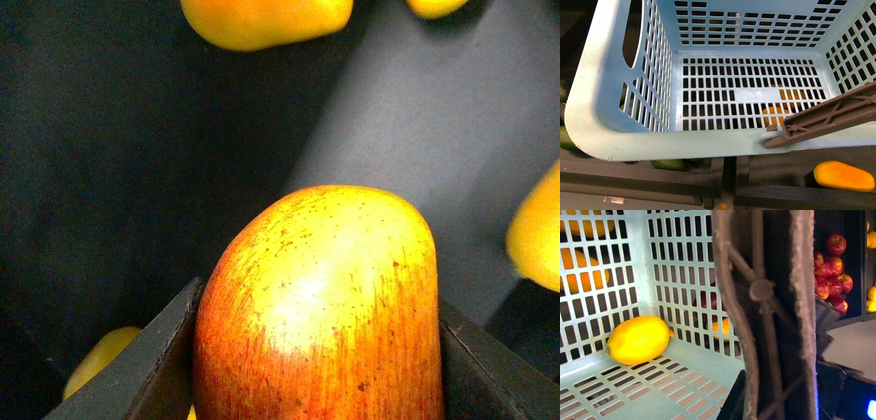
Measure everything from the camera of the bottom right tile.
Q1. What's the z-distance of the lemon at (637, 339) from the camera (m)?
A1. 0.321 m

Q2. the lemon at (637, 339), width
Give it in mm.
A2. 75 mm

